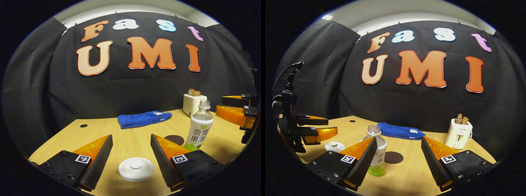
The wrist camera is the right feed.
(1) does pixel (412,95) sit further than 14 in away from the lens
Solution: Yes.
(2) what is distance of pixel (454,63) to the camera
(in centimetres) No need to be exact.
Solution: It's 43 cm away.
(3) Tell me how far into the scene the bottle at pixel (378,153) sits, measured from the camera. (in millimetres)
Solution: Approximately 151 mm.
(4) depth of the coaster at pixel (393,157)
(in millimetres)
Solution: It's roughly 269 mm from the lens.
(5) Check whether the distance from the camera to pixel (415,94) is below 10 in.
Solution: No.
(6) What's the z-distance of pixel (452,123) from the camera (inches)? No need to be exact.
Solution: Roughly 13 in.
